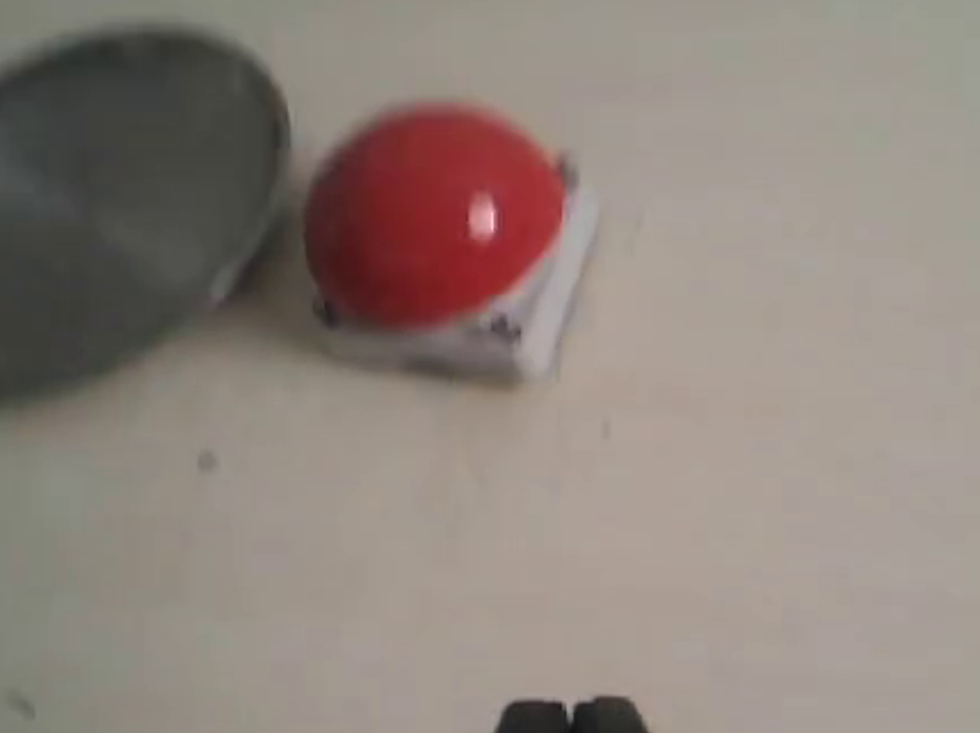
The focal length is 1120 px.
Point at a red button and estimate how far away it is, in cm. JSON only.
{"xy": [437, 204], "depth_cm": 35.2}
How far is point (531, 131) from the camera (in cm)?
44.3
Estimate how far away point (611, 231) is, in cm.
40.8
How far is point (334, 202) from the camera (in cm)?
36.7
